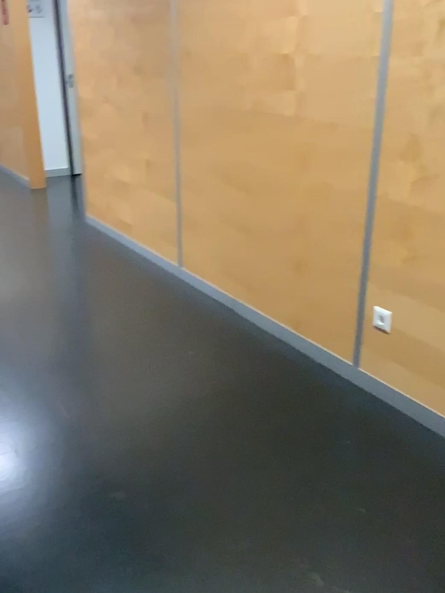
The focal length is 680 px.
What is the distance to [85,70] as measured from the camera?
192 inches

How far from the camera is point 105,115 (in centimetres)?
475

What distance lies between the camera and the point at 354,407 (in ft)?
9.13

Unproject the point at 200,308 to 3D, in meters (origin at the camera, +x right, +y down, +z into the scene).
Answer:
(-0.12, 0.07, 3.84)

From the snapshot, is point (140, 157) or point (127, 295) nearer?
point (127, 295)

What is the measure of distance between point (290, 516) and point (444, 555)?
1.52 ft

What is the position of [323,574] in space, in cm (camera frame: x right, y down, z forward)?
(28, 78, 191)

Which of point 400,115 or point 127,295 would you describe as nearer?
point 400,115

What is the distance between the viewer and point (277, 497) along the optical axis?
2.24 meters

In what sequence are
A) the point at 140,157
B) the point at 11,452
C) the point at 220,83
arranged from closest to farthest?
the point at 11,452 < the point at 220,83 < the point at 140,157

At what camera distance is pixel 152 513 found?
7.05ft

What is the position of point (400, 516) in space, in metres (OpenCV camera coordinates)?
(0.56, 0.69, 2.15)

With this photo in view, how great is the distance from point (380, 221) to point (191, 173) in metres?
1.49

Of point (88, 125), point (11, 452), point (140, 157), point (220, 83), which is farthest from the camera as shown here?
point (88, 125)

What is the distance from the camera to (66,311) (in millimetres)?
3780

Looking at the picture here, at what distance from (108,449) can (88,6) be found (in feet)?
11.3

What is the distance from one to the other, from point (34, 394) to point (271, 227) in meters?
1.35

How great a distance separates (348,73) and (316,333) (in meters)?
1.14

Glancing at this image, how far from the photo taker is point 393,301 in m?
2.67

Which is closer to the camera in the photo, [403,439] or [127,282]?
[403,439]

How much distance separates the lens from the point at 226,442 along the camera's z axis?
2.54 metres

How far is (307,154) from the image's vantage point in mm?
2963

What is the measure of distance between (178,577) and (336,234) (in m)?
1.59
